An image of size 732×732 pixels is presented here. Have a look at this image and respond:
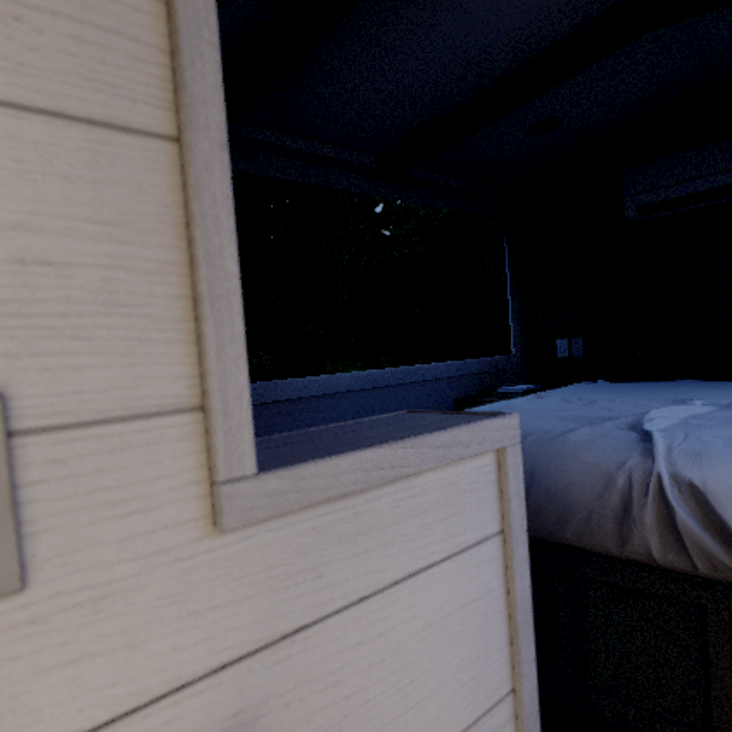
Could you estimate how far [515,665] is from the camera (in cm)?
75

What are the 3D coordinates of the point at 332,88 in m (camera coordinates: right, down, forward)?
(-0.15, -1.19, 2.41)

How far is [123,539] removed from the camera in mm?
407

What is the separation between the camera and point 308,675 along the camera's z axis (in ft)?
1.70

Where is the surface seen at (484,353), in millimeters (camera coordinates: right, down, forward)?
(2722, -271, 12934)

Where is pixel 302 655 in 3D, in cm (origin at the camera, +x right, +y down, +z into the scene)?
(-6, 27, 51)

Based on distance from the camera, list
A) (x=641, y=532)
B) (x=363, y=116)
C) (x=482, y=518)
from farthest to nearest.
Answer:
(x=363, y=116)
(x=641, y=532)
(x=482, y=518)

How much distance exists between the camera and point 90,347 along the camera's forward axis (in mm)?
397

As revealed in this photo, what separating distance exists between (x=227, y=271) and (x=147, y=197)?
3.2 inches

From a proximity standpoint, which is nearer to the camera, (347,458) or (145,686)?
(145,686)

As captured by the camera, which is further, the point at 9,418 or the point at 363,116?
the point at 363,116

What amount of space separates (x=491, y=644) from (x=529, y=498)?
936 millimetres

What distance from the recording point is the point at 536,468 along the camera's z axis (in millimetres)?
1613

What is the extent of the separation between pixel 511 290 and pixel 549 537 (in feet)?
8.97

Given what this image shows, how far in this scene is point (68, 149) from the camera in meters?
0.39

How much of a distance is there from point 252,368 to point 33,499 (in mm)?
13425

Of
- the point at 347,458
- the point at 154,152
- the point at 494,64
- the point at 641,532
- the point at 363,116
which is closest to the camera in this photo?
the point at 154,152

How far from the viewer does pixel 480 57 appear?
2389mm

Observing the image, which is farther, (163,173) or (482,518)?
(482,518)

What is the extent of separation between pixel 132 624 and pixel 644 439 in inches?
58.2

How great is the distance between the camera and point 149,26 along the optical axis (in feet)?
1.44

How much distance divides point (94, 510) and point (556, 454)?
1.43 metres

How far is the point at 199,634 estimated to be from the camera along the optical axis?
0.44m
